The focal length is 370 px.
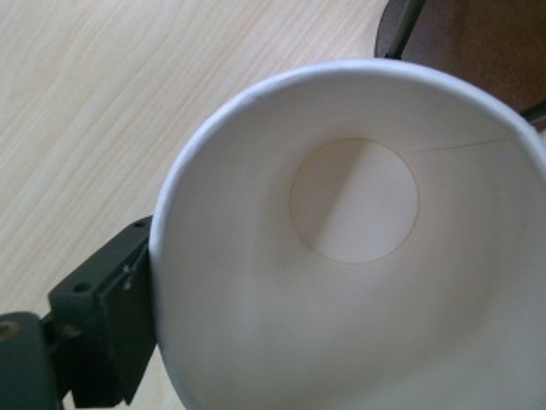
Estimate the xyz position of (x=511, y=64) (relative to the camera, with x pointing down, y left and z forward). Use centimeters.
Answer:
(-7.2, -12.1, 17.9)

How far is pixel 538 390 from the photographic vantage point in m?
0.07

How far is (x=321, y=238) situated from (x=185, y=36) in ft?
0.48

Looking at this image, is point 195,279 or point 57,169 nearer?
point 195,279

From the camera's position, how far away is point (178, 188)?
0.07m

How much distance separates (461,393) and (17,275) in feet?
0.79

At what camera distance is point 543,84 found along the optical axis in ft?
0.58

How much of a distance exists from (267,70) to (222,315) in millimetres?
156

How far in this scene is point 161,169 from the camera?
8.59 inches

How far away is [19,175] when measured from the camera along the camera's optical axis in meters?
0.23

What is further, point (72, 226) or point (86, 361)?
point (72, 226)

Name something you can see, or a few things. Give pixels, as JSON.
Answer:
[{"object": "single cup", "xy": [365, 257]}]

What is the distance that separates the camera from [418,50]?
0.19 metres

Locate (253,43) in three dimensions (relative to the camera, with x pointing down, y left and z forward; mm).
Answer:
(-93, 11, 214)

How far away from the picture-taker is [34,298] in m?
0.23

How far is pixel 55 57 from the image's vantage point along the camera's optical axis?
0.23 metres

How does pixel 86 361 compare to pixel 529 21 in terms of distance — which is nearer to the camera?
pixel 86 361

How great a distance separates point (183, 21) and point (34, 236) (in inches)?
6.07
